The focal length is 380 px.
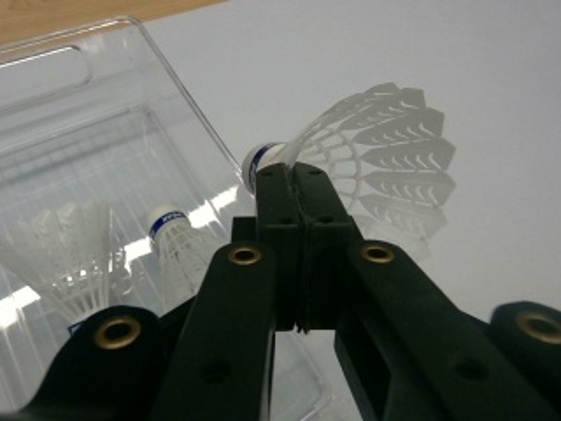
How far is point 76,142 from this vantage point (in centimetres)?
27.0

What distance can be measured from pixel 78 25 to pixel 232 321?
14.87 inches

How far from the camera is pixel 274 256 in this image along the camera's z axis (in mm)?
79

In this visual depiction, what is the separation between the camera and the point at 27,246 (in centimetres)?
17.9

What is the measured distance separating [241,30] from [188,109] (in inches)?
4.49

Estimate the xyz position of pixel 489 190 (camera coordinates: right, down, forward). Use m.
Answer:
(0.179, -0.017, 0.334)

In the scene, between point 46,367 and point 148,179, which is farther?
point 148,179

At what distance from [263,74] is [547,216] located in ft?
0.901

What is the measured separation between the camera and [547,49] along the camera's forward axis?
458 mm

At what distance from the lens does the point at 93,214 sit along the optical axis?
19.5cm

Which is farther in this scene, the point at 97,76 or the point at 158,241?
the point at 97,76

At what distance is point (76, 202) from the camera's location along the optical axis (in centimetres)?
24.9

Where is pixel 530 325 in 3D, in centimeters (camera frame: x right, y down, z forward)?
(4.1, 1.9, 6.4)

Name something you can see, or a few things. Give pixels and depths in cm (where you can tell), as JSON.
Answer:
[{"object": "tray", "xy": [2, 83], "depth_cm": 28.1}, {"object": "shuttlecock", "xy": [367, 153]}]

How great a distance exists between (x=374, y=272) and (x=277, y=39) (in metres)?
0.345

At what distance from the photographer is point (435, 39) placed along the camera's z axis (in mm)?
423

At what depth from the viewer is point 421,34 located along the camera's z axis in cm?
42.2

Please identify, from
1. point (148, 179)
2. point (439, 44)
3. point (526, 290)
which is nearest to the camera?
point (148, 179)
